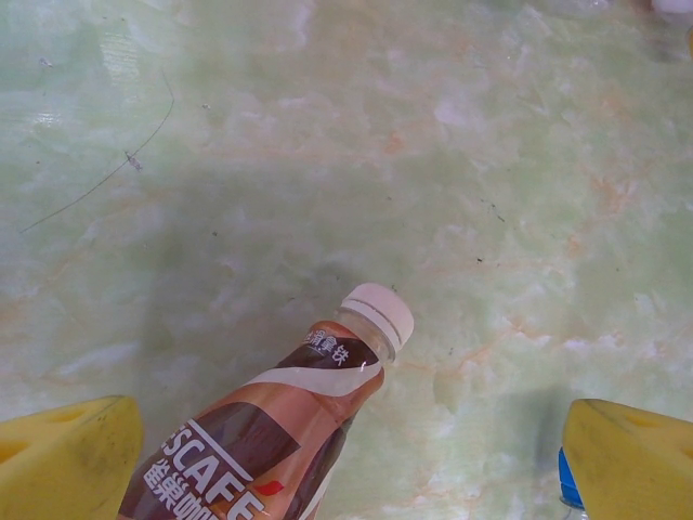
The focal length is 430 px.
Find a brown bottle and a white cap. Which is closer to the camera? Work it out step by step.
Brown bottle: at (256, 455), depth ≈ 13.0 cm
White cap: at (371, 300), depth ≈ 17.8 cm
Depths: 13.0 < 17.8
Closer to the camera: brown bottle
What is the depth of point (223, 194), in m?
0.203
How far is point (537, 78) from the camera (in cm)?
27.7
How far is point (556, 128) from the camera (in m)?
0.270
